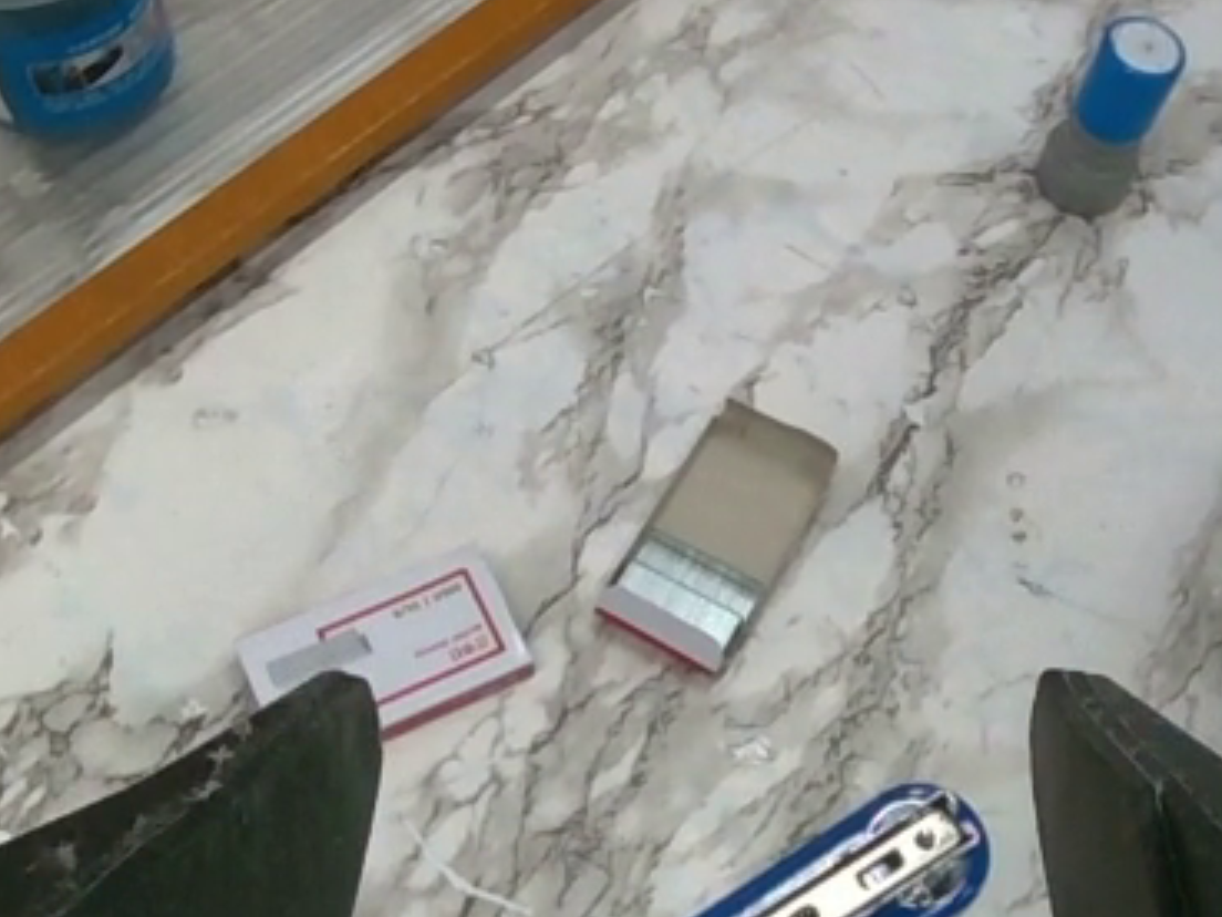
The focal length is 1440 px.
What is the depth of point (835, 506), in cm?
43.0
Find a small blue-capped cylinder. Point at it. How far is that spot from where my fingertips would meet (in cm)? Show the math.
Where the fingertips would meet: at (709, 704), depth ≈ 14.9 cm
Small blue-capped cylinder: at (1143, 54), depth ≈ 44.5 cm
Ahead = object depth - fingertip depth = 44.5 - 14.9 = 29.6 cm
Right of the fingertips ≈ 12.0 cm
Down from the fingertips ≈ -16.3 cm
Distance = sqrt(ahead^2 + right^2 + down^2) = sqrt(29.6^2 + 12.0^2 + (-16.3)^2) = 35.9 cm
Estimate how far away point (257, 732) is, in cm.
12.1
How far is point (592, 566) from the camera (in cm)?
41.0
